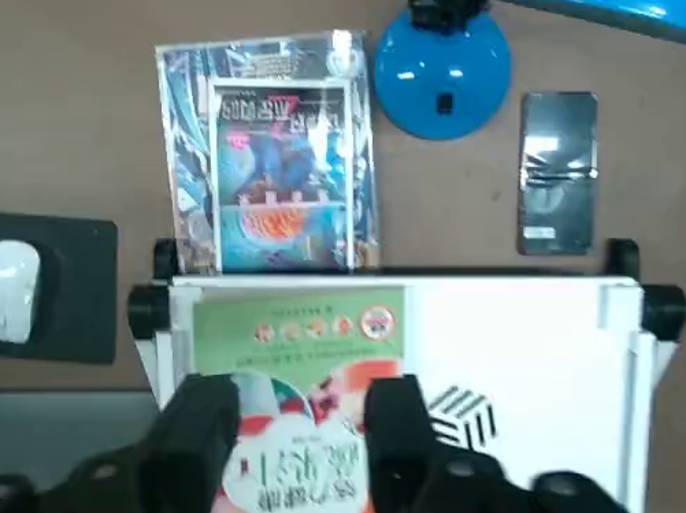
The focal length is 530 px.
spatial distance the small black switch near x=445, y=97 to the book near x=301, y=356 ... 278 millimetres
the black phone near x=557, y=137 width ... 80 millimetres
measured depth of the small black switch near x=445, y=97 ... 510 millimetres
